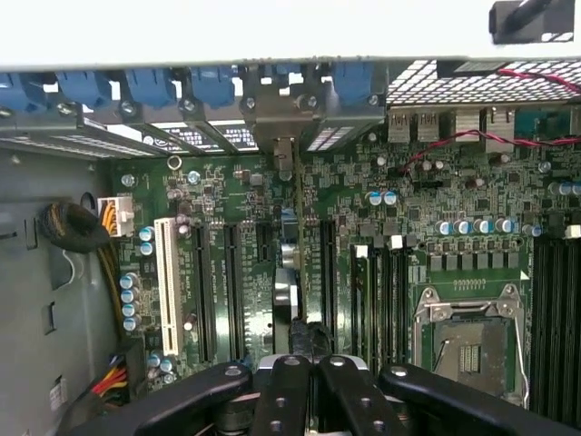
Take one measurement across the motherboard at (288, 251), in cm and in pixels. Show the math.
Actual size: about 27.5 cm
Endpoints: (119, 244), (533, 262)
Size in the image = sqrt((533 - 119)^2 + (262 - 244)^2) = 414 px
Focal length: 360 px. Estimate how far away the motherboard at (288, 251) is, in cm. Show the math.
Depth = focal length * actual size / size in the image = 360 * 27.5 / 414 = 23.9 cm
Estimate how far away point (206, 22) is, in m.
0.076
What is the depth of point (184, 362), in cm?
23.7
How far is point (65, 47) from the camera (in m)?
0.077
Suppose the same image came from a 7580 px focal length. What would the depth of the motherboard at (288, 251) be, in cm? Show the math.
Depth = focal length * actual size / size in the image = 7580 * 27.5 / 414 = 503.5 cm
